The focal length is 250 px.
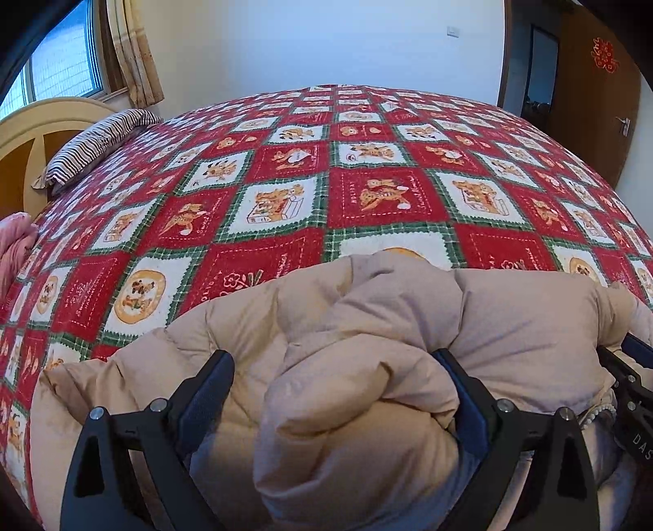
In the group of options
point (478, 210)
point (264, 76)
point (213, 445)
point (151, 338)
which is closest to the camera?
point (213, 445)

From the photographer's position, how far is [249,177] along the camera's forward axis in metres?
0.253

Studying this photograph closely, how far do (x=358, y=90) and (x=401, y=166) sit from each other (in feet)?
2.151

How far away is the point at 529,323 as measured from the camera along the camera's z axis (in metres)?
0.089

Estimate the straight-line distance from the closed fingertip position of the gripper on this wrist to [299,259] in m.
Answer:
0.062

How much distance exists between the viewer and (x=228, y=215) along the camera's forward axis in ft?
0.689

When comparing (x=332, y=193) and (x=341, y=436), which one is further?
(x=332, y=193)

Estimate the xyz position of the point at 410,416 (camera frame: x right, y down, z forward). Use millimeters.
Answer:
(26, 43, 71)

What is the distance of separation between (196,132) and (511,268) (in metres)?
0.625

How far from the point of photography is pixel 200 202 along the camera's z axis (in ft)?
0.757

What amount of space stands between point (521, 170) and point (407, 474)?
1.289 feet

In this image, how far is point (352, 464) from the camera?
0.207 ft

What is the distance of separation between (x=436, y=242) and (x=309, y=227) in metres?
0.091

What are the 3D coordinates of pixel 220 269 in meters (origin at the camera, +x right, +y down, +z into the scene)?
(-0.078, -0.009, 0.169)

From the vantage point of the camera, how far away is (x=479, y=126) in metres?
0.400

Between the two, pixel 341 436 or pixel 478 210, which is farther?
pixel 478 210

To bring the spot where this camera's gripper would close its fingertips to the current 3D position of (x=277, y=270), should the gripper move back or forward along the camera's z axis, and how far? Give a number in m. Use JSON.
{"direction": "forward", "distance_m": 0.031}

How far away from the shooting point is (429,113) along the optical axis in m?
0.439

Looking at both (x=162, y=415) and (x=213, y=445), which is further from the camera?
(x=213, y=445)

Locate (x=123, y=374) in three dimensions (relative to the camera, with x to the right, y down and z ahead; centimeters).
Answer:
(-11.0, 5.0, 9.5)

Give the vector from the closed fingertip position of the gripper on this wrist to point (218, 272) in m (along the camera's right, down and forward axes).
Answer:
(-0.078, -0.042, 0.036)

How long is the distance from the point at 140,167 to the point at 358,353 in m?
0.535

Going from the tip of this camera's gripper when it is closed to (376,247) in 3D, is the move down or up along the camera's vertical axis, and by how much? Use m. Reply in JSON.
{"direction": "up", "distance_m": 0.058}

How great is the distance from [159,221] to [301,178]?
156mm

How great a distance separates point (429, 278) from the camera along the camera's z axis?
4.04 inches

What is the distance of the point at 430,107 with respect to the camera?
498 mm

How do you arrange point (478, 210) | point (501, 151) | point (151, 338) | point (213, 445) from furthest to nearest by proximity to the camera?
point (501, 151) → point (478, 210) → point (151, 338) → point (213, 445)
